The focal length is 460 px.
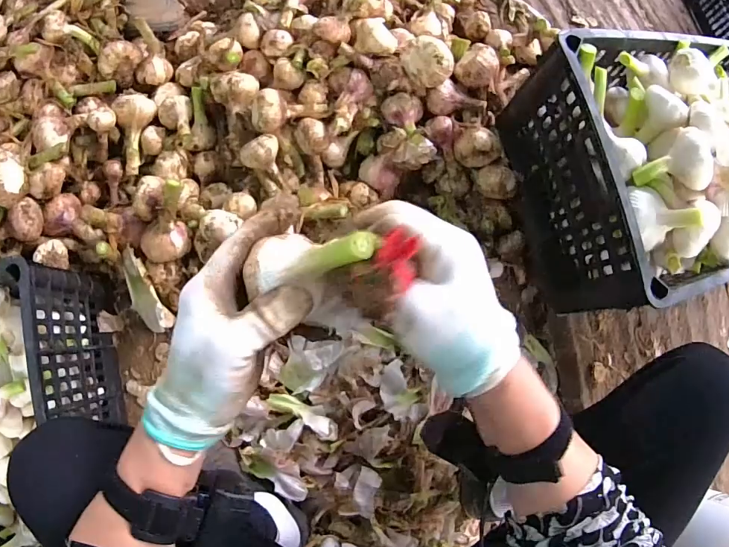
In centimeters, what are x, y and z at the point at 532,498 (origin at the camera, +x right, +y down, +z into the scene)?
(11.7, 14.6, 26.6)

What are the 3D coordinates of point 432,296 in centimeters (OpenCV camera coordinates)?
(3.6, 1.2, 24.0)

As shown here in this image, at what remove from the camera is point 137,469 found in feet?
0.781

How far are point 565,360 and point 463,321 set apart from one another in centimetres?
46.0

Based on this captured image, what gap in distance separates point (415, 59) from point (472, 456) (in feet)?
1.528

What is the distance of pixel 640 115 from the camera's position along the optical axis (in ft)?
1.414

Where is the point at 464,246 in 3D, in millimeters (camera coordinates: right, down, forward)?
(58, -16, 260)

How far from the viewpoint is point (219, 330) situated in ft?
0.790

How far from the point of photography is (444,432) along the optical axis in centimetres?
30.6

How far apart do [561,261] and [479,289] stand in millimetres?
365

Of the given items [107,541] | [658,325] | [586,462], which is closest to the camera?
[107,541]

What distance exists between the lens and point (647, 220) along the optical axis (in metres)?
0.393

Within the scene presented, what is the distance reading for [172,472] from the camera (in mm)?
245

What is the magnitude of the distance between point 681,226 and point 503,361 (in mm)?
291

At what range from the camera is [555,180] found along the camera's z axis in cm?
52.8

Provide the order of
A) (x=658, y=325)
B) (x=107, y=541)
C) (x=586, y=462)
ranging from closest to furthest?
(x=107, y=541) → (x=586, y=462) → (x=658, y=325)

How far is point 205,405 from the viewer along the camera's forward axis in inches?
9.60

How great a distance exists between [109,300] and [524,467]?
59.4 centimetres

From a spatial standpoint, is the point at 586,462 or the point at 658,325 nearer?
the point at 586,462

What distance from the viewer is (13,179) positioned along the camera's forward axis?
45.2 cm

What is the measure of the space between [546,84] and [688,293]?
27.0 cm
